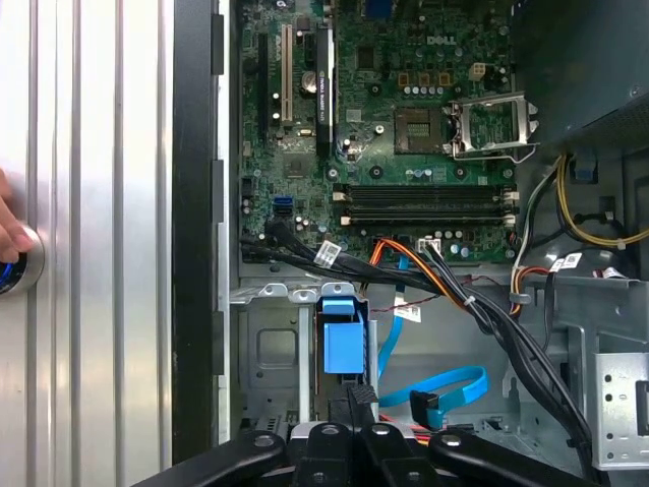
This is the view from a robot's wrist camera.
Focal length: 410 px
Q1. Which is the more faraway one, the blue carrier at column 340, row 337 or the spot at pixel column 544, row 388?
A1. spot at pixel column 544, row 388

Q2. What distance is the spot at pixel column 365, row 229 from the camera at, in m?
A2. 0.355

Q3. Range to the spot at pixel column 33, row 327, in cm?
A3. 36.3

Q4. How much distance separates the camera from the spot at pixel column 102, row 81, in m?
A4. 0.377

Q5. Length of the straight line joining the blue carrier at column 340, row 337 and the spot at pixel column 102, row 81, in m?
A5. 0.339

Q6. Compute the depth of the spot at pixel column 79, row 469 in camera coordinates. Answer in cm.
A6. 35.8

